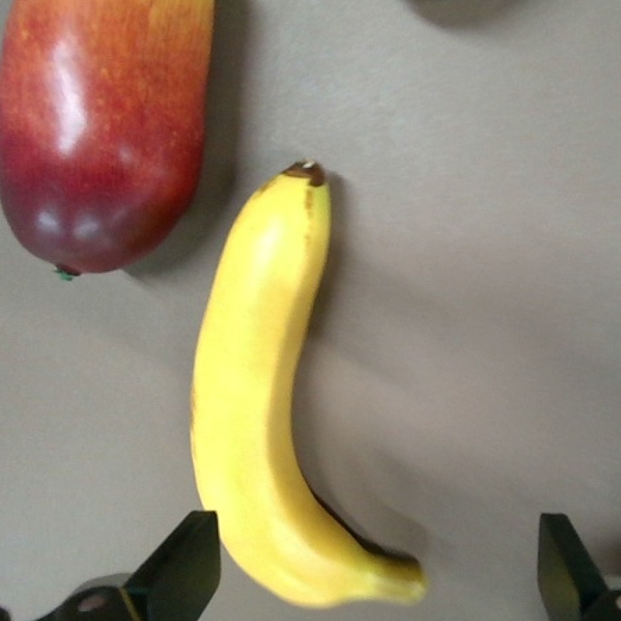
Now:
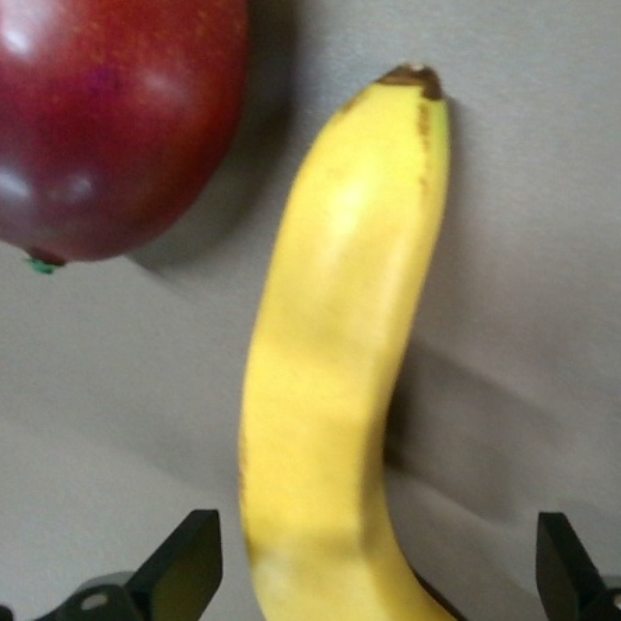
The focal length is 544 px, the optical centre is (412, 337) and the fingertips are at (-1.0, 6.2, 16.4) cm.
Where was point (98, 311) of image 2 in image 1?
[96, 303]
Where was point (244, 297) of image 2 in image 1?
[199, 298]
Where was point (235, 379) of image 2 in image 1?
[191, 356]
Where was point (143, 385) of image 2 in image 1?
[126, 357]
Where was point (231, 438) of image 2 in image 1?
[186, 396]
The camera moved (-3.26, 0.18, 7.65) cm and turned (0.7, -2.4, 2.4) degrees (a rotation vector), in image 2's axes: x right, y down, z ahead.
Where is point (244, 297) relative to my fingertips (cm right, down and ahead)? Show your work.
In image 1: (199, 298)
Lens distortion: small
With the camera's turn undone = (199, 298) rotated by (-0.7, 2.4, -2.4) degrees = (224, 314)
Shift in x = 224 - 244 = -20 px
Pixels from centre = 224 - 412 = -188 px
Depth = (focal length * move right - pixels from centre * move ahead) / shift = (544 * (-3.26) - (-188) * 7.65) / (-20) = (-1773.44 - (-1438.2)) / (-20) = -335.24 / (-20) = 16.8 cm
Right of the camera = (x - centre x) * depth / focal length = (244 - 412) * 16.8 / 544 = -5.2 cm
Down from the camera = (y - centre y) * depth / focal length = (297 - 337) * 16.8 / 544 = -1.2 cm
From the fingertips = (right, down, depth) - fingertips = (-5.2, -1.2, 16.8) - (-1.0, 6.2, 16.4) = (-4.2, -7.4, 0.4) cm
Between the fingers? no
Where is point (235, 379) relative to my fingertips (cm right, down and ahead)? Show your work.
In image 1: (191, 356)
Lens distortion: small
With the camera's turn undone = (191, 356) rotated by (-0.7, 2.4, -2.4) degrees = (218, 371)
Shift in x = 218 - 235 = -17 px
Pixels from centre = 218 - 412 = -194 px
Depth = (focal length * move right - pixels from centre * move ahead) / shift = (544 * (-3.26) - (-194) * 7.65) / (-17) = (-1773.44 - (-1484.1)) / (-17) = -289.34 / (-17) = 17.0 cm
Right of the camera = (x - centre x) * depth / focal length = (235 - 412) * 17.0 / 544 = -5.5 cm
Down from the camera = (y - centre y) * depth / focal length = (379 - 337) * 17.0 / 544 = 1.3 cm
From the fingertips = (right, down, depth) - fingertips = (-5.5, 1.3, 17.0) - (-1.0, 6.2, 16.4) = (-4.5, -4.9, 0.6) cm
Between the fingers? no
